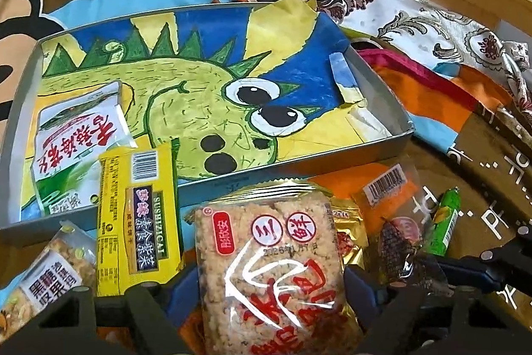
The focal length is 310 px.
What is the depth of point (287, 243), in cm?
14.4
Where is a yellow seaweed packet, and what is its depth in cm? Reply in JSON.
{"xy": [140, 214], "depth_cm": 16.7}
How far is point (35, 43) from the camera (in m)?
0.267
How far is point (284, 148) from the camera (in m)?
0.265
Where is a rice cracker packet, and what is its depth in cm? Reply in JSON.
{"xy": [272, 273], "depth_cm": 13.7}
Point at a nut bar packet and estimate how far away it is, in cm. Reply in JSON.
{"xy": [43, 282], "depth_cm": 13.2}
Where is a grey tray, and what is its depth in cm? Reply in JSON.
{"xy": [382, 87], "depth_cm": 28.5}
